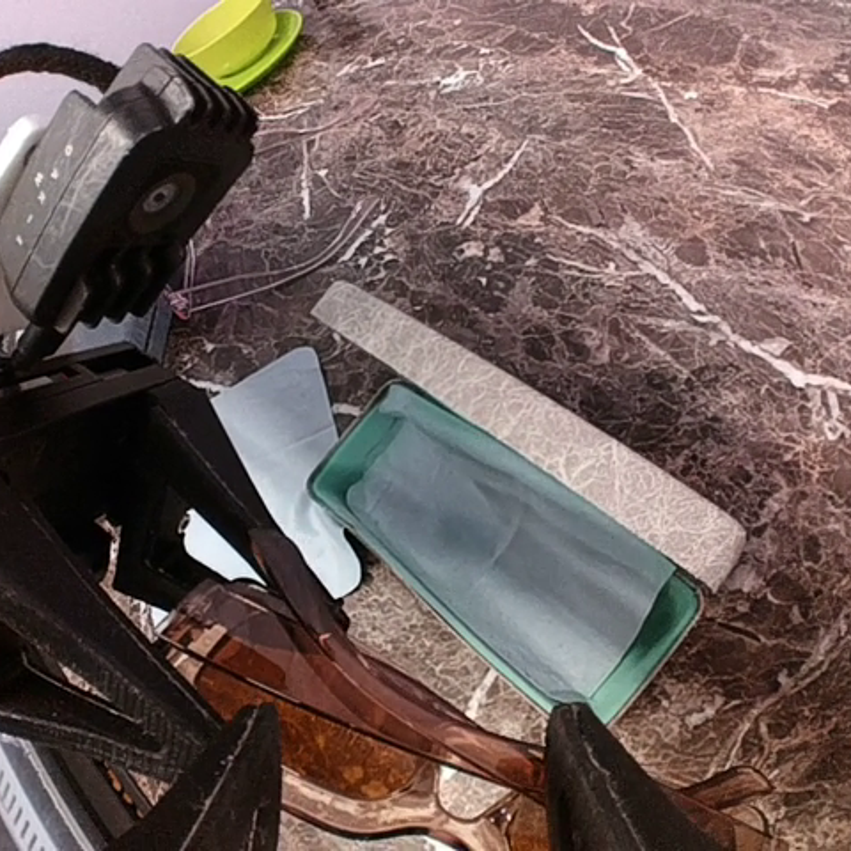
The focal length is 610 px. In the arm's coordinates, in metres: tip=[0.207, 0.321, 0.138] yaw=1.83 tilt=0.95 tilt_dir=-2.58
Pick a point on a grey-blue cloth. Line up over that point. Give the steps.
Grey-blue cloth: pixel (543, 577)
Where the gripper would land: (437, 732)
Gap right in the picture ≈ 0.001 m
Gap up in the picture ≈ 0.050 m
Picture right, in the arm's axes = (cos(yaw), sin(yaw)) = (cos(1.83), sin(1.83)) = (-0.256, 0.967)
Picture up, in the arm's axes = (-sin(yaw), cos(yaw)) = (-0.967, -0.256)
Move = gap right × picture right + gap up × picture up = 0.001 × (-0.256, 0.967) + 0.050 × (-0.967, -0.256) = (-0.049, -0.012) m
Goal = tip + move = (0.207, 0.321) + (-0.049, -0.012) = (0.158, 0.309) m
Length of the move = √((-0.049)² + (-0.012)²) = 0.050 m
Lined up before moving (within 0.02 m)? 0.050 ≥ 0.02, so no
